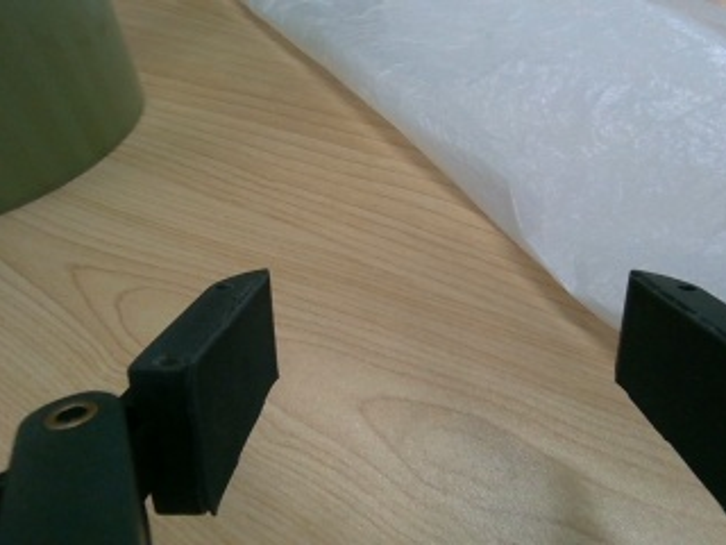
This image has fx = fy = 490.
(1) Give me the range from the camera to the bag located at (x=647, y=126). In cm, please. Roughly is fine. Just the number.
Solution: 21
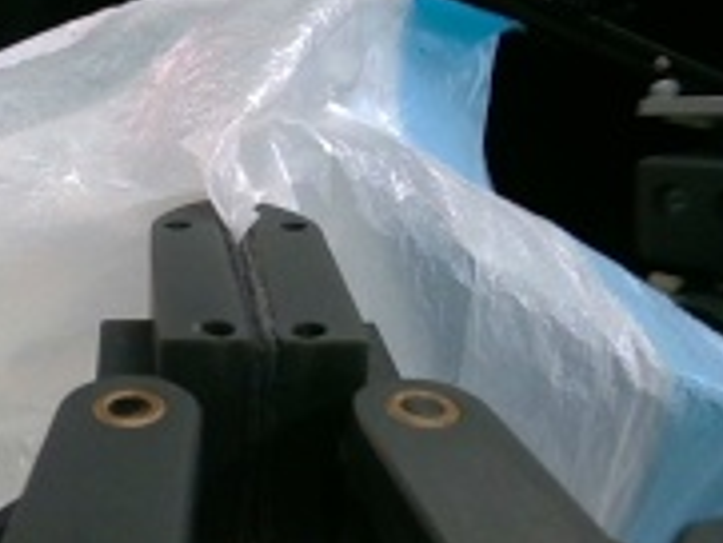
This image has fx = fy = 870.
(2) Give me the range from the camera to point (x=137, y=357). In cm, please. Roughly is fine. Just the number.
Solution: 9
